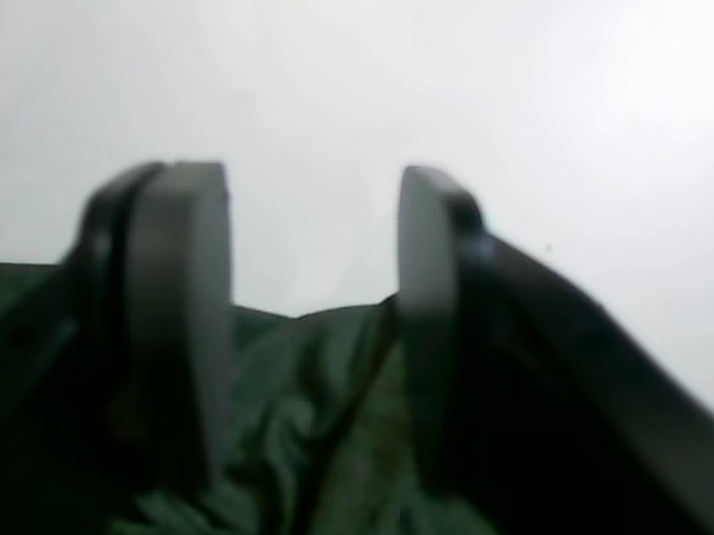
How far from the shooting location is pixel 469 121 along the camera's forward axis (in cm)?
26.4

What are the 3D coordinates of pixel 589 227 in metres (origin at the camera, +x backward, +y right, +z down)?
(-0.256, 0.075, -0.013)

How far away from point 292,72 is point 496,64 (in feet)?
0.23

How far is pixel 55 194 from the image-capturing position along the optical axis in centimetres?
25.3

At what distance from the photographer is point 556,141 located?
26.3 centimetres

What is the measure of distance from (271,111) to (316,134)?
0.058ft

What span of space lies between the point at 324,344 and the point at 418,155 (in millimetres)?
71

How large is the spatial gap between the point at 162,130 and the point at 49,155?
0.04 metres

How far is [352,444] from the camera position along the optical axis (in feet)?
0.77

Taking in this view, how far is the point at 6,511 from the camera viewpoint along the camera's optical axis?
0.225 feet

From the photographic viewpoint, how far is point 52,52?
26.6 centimetres

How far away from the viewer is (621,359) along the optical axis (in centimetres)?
7.6

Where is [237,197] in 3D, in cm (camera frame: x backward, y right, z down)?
(-25.4, -4.0, -2.3)

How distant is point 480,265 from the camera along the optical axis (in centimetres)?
9.0

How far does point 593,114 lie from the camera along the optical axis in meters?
0.27

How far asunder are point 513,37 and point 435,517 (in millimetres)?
163

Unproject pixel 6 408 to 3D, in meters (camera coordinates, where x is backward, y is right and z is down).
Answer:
(-0.069, -0.032, 0.013)

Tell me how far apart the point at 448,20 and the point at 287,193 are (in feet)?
0.28
